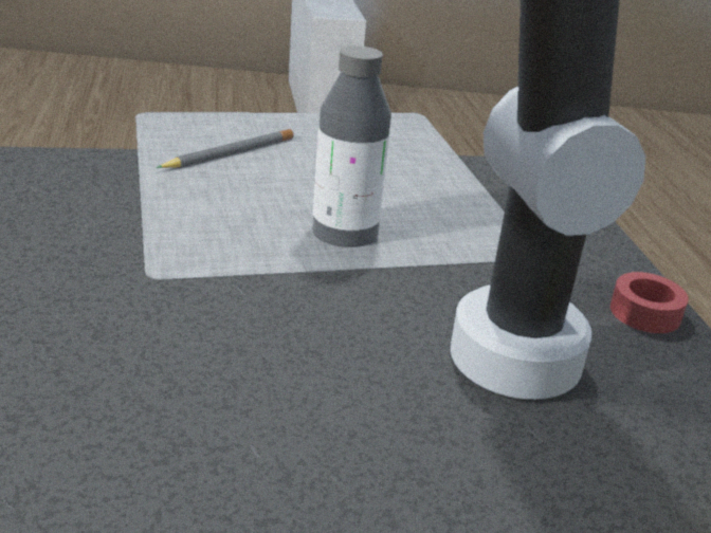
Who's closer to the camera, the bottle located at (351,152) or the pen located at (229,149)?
bottle
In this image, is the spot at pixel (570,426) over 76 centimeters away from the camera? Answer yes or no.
no
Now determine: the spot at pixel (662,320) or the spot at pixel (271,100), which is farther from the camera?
spot at pixel (271,100)
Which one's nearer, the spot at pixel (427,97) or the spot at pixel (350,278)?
spot at pixel (350,278)
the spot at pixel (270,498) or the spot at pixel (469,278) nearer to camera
spot at pixel (270,498)
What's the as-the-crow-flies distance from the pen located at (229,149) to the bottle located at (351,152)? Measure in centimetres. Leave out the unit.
19.6
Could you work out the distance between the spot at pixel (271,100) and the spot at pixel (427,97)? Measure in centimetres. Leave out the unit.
55.3
